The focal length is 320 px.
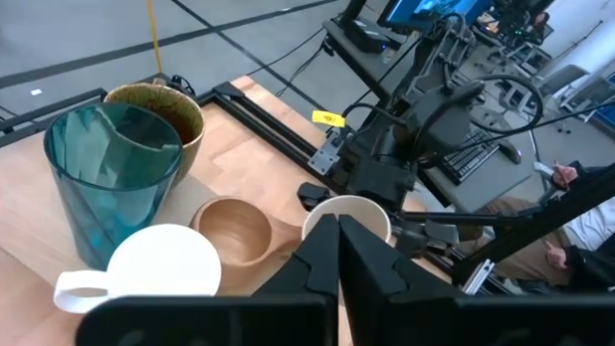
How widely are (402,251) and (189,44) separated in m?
2.722

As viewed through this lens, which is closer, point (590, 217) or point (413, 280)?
point (413, 280)

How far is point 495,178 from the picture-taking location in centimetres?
110.9

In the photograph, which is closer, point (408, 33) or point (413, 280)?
point (413, 280)

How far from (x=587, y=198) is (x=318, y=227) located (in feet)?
2.221

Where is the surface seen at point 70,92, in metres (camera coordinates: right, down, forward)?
(-1.307, -0.441, 1.760)

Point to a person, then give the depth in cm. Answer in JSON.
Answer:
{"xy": [584, 227], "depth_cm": 161.8}

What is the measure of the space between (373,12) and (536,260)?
55.37 inches

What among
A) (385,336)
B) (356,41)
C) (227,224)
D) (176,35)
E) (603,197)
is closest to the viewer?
(385,336)

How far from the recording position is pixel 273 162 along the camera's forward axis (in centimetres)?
76.2

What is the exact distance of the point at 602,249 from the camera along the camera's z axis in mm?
1483

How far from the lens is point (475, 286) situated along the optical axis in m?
0.719

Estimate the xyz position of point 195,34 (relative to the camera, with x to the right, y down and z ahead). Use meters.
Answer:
(-0.949, -1.176, 2.721)

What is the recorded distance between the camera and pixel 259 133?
0.805 meters

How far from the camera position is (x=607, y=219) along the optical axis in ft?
5.150

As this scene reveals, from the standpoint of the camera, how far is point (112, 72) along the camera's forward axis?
2.010 metres

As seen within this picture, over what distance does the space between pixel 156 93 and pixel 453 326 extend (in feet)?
1.385

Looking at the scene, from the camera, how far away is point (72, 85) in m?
1.797
